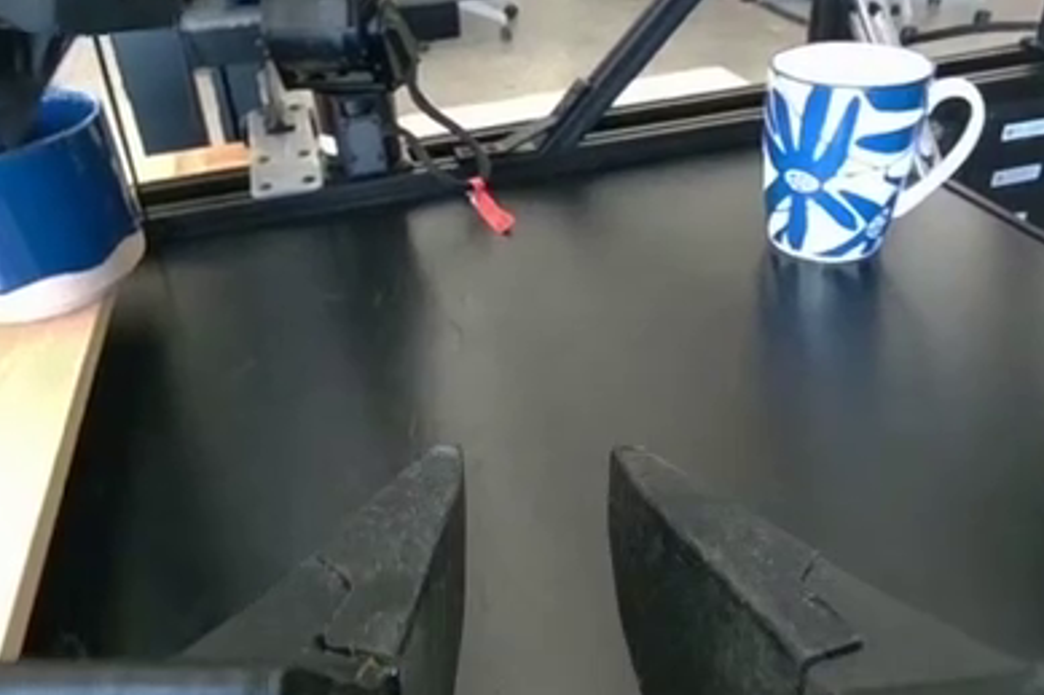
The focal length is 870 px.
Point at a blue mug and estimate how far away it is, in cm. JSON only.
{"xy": [854, 92], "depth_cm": 43.5}
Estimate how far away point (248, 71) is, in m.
1.097
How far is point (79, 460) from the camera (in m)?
0.407
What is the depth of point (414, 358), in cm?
45.3
